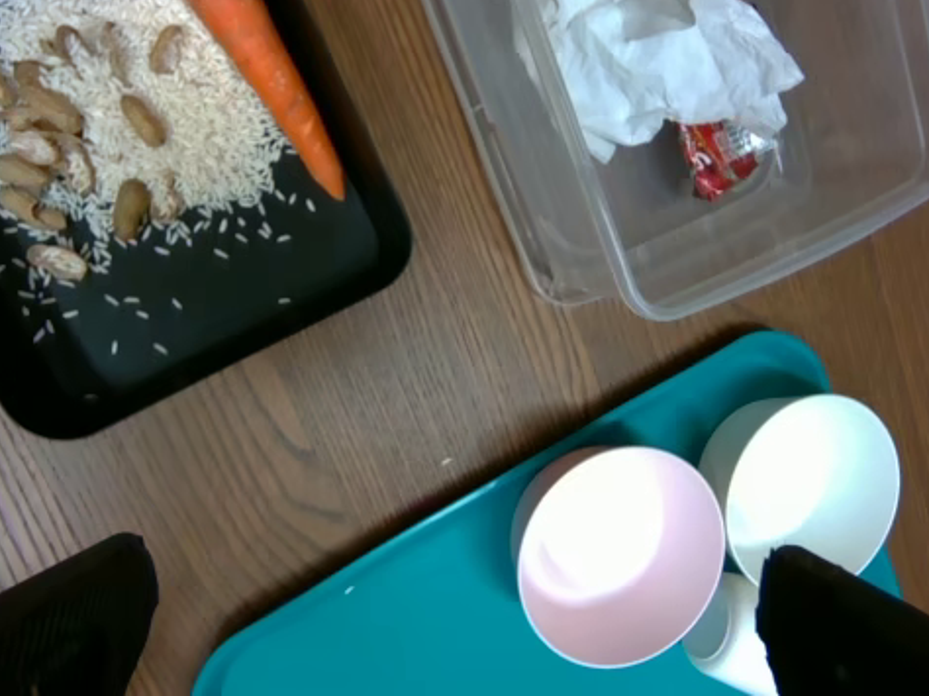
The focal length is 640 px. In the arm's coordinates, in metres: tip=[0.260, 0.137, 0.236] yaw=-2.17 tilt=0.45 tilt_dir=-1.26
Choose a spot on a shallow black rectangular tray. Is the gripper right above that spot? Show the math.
Shallow black rectangular tray: at (71, 385)
Where the gripper would land: (324, 360)
Error right in the image: about -0.118 m
Error up in the image: about -0.009 m
Image right, in the arm's axes = (cos(yaw), sin(yaw)) = (cos(-2.17), sin(-2.17)) = (-0.564, -0.826)
Image up, in the arm's axes = (-sin(yaw), cos(yaw)) = (0.826, -0.564)
Move = error right * image right + error up * image up = -0.118 * (-0.564, -0.826) + (-0.009) * (0.826, -0.564) = (0.059, 0.103) m
Target = tip + move = (0.260, 0.137) + (0.059, 0.103) = (0.319, 0.240) m
Length of the move = sqrt(0.059^2 + 0.103^2) = 0.119 m
Lined up (within 0.02 m)? 0.119 >= 0.02, so no
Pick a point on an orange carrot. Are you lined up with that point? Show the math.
Orange carrot: at (232, 28)
Where the gripper would land: (324, 360)
Error right in the image: about -0.039 m
Error up in the image: about 0.150 m
Image right, in the arm's axes = (cos(yaw), sin(yaw)) = (cos(-2.17), sin(-2.17)) = (-0.564, -0.826)
Image up, in the arm's axes = (-sin(yaw), cos(yaw)) = (0.826, -0.564)
Move = error right * image right + error up * image up = -0.039 * (-0.564, -0.826) + 0.150 * (0.826, -0.564) = (0.146, -0.052) m
Target = tip + move = (0.260, 0.137) + (0.146, -0.052) = (0.406, 0.085) m
Length of the move = sqrt(0.146^2 + (-0.052)^2) = 0.155 m
Lined up (within 0.02 m)? 0.155 >= 0.02, so no
